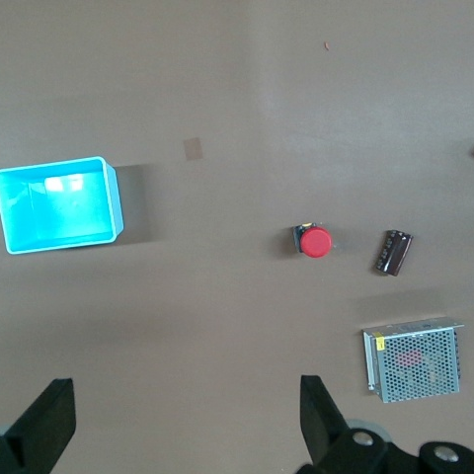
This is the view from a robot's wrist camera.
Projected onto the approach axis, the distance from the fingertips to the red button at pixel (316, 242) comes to 0.32m.
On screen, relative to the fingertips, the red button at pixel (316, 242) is higher.
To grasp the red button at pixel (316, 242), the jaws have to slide right.
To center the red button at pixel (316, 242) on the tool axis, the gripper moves 0.14m right and 0.03m up.
